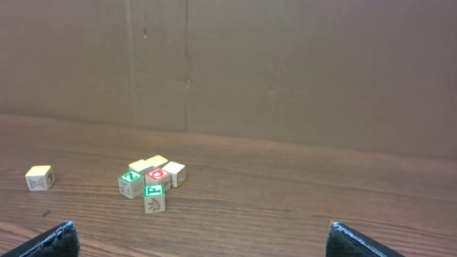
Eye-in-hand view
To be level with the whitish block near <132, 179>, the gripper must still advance 271 millimeters.
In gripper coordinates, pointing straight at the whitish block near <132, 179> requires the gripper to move down.
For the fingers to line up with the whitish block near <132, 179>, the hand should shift 110 millimeters left.
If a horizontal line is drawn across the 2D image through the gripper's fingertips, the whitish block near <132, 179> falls above it.
